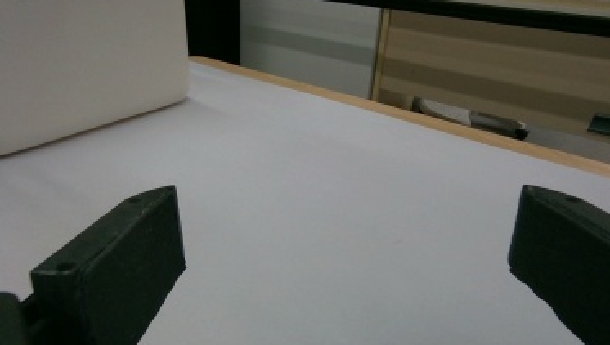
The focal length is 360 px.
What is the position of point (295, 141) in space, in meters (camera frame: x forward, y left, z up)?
(0.380, 0.010, 0.033)

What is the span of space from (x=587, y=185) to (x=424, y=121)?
21.4cm

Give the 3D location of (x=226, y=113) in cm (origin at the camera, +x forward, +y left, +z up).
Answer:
(44.0, 9.6, 7.2)

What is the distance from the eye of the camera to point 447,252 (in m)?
0.240

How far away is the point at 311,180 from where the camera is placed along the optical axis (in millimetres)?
314

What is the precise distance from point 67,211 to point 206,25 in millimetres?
1257

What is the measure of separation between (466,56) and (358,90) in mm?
462

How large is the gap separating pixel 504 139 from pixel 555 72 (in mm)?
981

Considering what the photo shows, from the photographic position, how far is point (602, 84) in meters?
1.110

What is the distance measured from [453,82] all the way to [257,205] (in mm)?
1322

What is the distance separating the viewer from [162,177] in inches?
12.09

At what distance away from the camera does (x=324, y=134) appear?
1.300ft

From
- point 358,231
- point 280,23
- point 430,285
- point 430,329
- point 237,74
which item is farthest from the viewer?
point 280,23

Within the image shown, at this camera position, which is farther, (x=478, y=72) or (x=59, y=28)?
(x=478, y=72)

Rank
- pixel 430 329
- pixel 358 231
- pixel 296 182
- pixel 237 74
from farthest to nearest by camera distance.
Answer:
pixel 237 74, pixel 296 182, pixel 358 231, pixel 430 329

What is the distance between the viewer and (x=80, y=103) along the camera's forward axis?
355 millimetres

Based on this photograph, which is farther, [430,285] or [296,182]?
[296,182]

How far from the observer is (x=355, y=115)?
0.452m

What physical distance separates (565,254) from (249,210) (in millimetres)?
220

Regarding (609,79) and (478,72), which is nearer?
(609,79)

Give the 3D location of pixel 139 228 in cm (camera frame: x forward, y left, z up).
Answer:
(7.5, 3.4, -1.2)

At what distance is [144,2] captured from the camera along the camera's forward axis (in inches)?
14.56

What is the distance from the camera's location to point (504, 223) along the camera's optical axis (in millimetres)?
270
